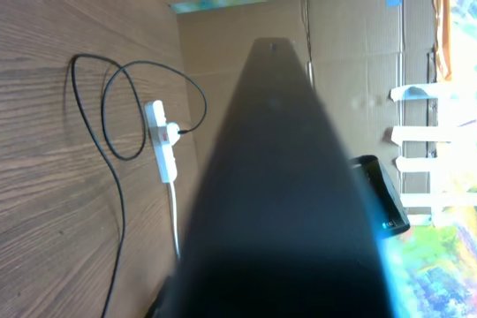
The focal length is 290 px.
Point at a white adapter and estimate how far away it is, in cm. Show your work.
Position in the image: (163, 132)
Edge pixels: (157, 100), (175, 178)
Size in pixels = sqrt((175 - 157)^2 + (178 - 100)^2) = 80 px
True size ≈ 20.7 cm
Distance = focal length * true size / size in pixels = 290 * 20.7 / 80 = 75.0 cm
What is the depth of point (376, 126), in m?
1.01
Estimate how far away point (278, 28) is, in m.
0.97
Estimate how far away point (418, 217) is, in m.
1.07
